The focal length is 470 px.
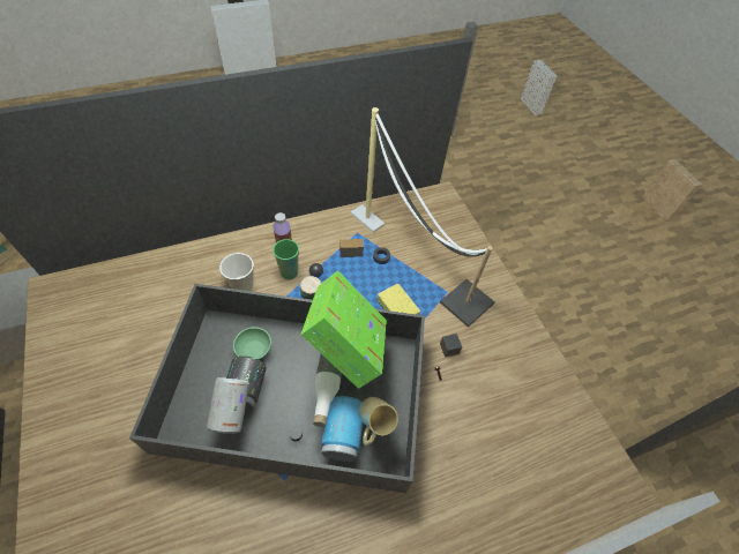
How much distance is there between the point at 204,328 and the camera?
1276mm

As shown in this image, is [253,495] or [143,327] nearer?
[253,495]

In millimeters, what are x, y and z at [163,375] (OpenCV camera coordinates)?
(-479, 229, 1092)

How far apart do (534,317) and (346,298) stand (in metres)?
0.592

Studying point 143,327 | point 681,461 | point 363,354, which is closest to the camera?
point 363,354

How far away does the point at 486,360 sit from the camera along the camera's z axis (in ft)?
4.155

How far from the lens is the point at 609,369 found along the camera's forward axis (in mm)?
2296

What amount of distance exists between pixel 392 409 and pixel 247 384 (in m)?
0.325

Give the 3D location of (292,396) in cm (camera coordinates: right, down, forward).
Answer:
(-19.2, 29.9, 117.9)

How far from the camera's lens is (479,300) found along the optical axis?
1.359 meters

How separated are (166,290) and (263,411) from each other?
18.59 inches

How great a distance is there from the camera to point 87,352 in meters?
1.221

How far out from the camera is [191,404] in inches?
45.43

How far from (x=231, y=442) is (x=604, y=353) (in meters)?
1.943

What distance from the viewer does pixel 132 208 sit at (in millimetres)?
1371

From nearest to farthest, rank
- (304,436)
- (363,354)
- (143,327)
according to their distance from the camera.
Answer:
(363,354)
(304,436)
(143,327)

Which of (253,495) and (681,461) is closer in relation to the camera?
(253,495)

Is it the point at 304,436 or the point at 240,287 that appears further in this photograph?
the point at 240,287

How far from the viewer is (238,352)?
3.998 feet

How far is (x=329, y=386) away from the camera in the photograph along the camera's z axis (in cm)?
108.7

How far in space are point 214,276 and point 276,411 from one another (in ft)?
1.509

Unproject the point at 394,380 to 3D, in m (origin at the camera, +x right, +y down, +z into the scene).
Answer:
(0.064, 0.267, 1.217)

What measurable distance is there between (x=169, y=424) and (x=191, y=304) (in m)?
0.293
